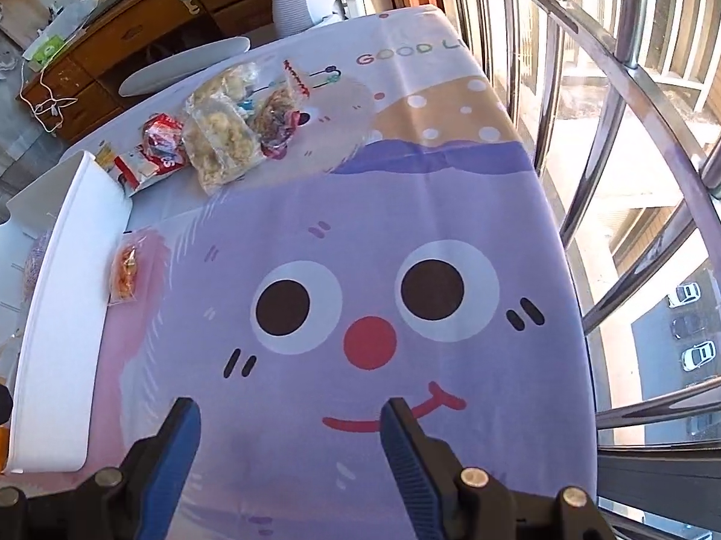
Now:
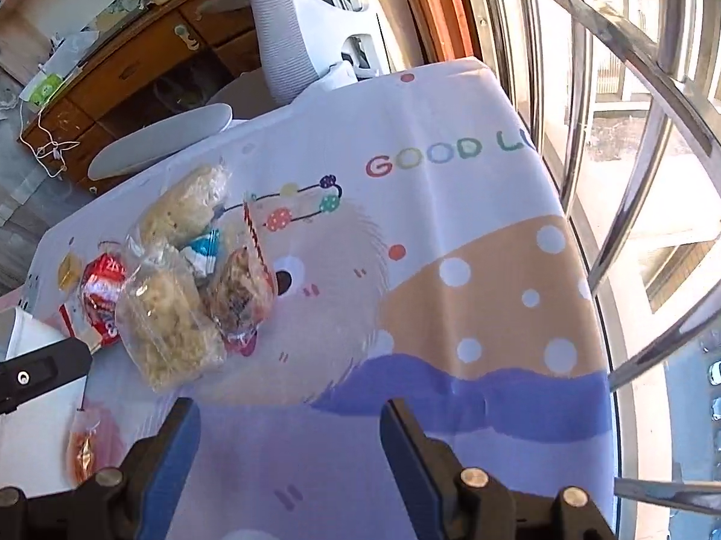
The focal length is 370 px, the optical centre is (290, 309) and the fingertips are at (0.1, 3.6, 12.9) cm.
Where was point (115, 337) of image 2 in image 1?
[170, 165]
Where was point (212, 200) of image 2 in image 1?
[248, 81]
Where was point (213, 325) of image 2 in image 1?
[257, 139]
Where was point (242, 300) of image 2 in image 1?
[282, 113]
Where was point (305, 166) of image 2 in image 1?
[313, 63]
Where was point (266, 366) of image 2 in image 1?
[295, 161]
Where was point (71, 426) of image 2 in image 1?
[116, 248]
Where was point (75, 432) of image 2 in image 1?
[120, 249]
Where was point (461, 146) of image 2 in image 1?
[419, 47]
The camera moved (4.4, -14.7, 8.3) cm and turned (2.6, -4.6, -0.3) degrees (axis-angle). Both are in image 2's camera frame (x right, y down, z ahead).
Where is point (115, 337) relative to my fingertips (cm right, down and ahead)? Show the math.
Same point in image 1: (170, 165)
Lens distortion: too large to triangulate
Depth: about 26.5 cm
Right of the camera: about -13.6 cm
Down from the camera: about 2.2 cm
Offset = (right, down, depth) - fingertips = (-13.6, 2.2, 26.5) - (0.1, 3.6, 12.9) = (-13.7, -1.4, 13.6) cm
Is that point where the fingertips would close? no
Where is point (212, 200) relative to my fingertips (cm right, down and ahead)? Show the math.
Same point in image 1: (248, 81)
Lens distortion: too large to triangulate
Depth: about 26.1 cm
Right of the camera: about -5.7 cm
Down from the camera: about -8.0 cm
Offset = (right, down, depth) - fingertips = (-5.7, -8.0, 26.1) - (0.1, 3.6, 12.9) = (-5.8, -11.6, 13.2) cm
Is that point where the fingertips would close? no
